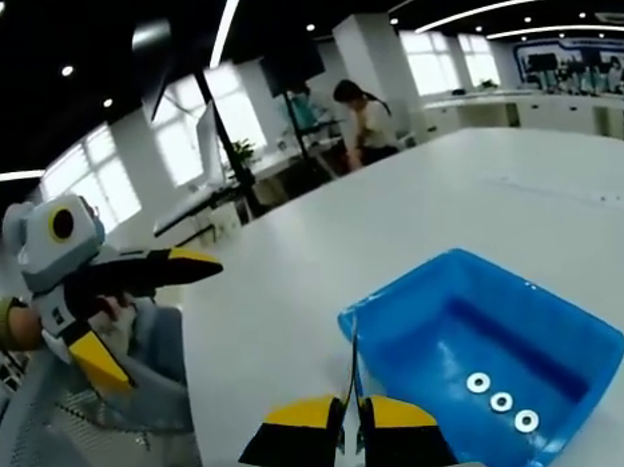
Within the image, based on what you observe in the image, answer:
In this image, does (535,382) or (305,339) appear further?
(305,339)

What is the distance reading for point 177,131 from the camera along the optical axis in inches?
141.18

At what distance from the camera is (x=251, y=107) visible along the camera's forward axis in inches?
154.10

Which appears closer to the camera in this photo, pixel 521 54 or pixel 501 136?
pixel 501 136

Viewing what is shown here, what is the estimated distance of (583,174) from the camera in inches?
13.48

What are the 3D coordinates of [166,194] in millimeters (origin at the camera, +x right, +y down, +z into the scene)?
(-2125, -606, 3707)

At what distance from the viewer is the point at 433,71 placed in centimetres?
435.0

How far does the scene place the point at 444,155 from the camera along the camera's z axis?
2.317ft

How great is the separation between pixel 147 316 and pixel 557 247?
1016 millimetres

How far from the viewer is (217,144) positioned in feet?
2.337

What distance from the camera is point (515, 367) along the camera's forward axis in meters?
0.144

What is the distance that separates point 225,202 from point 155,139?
3.680 m

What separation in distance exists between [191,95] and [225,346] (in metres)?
4.259

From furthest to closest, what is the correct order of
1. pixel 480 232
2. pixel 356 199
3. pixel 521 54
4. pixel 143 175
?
1. pixel 521 54
2. pixel 143 175
3. pixel 356 199
4. pixel 480 232

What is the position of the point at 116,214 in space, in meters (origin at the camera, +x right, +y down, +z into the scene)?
(-2.903, -0.358, 3.462)

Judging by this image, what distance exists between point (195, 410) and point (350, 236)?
32.8 cm

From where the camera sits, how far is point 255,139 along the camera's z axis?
159.08 inches
